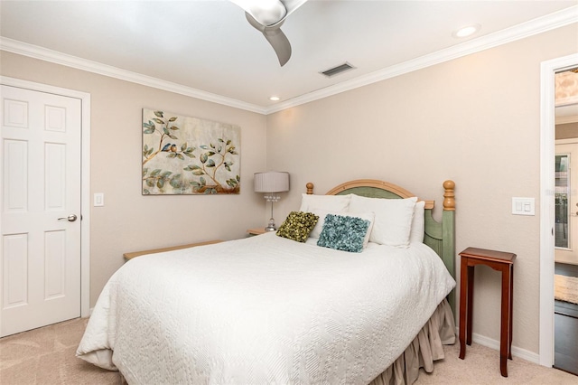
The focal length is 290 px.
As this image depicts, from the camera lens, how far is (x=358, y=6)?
1.92 m

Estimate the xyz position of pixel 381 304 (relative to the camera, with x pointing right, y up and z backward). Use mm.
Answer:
(516, -621, -1604)

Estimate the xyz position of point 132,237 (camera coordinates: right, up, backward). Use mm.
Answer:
(-1695, -484, -3115)

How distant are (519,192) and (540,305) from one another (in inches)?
32.8

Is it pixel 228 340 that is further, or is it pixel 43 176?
pixel 43 176

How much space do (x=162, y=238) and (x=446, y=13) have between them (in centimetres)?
339

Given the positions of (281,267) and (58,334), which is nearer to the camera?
(281,267)

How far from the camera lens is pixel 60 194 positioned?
8.84 ft

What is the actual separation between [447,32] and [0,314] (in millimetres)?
4312

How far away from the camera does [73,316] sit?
279cm

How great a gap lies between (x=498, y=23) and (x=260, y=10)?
1.88 m

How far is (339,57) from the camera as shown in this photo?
267 centimetres

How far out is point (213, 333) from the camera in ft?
3.85

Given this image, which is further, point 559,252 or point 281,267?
point 559,252

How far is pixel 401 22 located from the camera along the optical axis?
6.91ft

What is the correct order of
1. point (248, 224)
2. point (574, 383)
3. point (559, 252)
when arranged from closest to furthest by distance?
point (574, 383), point (559, 252), point (248, 224)

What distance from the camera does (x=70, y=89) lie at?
273 cm

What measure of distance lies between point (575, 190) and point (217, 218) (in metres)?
3.76

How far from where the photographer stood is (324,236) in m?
2.49

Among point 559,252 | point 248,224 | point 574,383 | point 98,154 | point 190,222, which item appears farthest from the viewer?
point 248,224

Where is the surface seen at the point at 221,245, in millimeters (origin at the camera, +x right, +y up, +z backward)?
(-582, -457, -2490)

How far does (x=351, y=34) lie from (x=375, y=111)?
38.7 inches

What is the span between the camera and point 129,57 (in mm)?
2684
